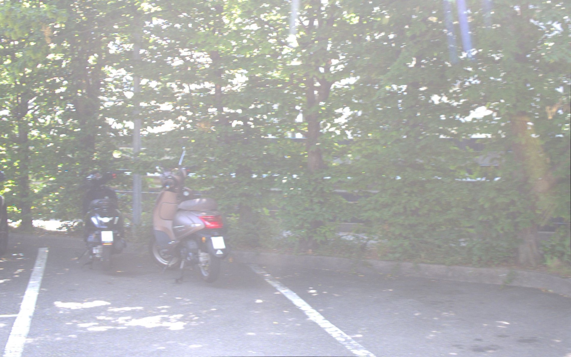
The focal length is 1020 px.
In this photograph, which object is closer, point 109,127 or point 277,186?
point 277,186

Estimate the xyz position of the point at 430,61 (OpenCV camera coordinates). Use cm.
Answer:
(163, -125, 1135)

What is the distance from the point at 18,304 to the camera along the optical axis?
31.0 ft

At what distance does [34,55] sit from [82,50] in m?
1.23

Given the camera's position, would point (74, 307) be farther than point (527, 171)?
No

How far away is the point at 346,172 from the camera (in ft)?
37.7

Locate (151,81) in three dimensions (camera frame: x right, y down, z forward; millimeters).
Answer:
(-1631, -1141, 12555)

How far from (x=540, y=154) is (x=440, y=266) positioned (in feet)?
5.04

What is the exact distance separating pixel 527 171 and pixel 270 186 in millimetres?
3229

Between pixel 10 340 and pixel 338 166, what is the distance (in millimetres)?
5476

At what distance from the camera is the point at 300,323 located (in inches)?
332

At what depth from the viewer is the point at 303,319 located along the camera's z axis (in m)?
8.53

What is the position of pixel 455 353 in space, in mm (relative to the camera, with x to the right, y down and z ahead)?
(1223, 1262, 7232)

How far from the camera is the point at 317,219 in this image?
1150 cm

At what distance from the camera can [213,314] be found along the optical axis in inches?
347

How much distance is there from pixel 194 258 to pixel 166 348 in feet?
8.92

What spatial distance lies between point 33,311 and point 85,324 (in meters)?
0.87

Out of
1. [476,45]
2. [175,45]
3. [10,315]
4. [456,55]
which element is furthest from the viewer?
[175,45]

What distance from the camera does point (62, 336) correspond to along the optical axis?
7903mm

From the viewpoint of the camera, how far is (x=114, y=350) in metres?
7.34

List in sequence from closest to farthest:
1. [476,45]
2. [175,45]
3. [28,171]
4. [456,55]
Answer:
[476,45] → [456,55] → [175,45] → [28,171]

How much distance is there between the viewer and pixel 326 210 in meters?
11.5

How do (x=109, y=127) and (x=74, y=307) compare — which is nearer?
(x=74, y=307)
